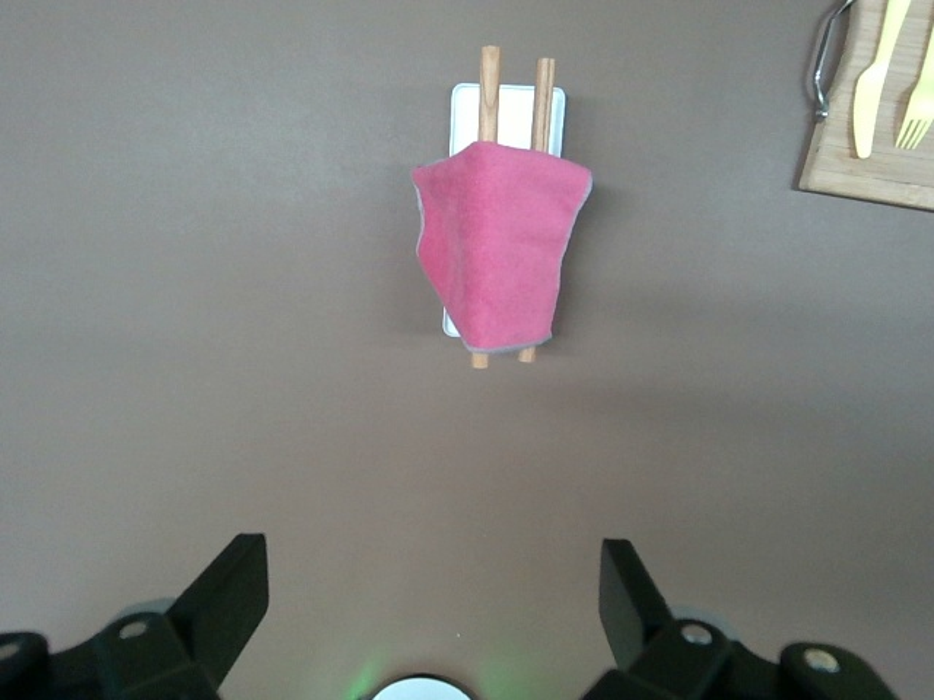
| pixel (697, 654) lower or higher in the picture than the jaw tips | Lower. |
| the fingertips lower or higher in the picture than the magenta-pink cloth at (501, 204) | Lower. |
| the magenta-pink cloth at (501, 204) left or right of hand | Right. |
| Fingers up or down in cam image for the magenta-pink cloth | Up. |
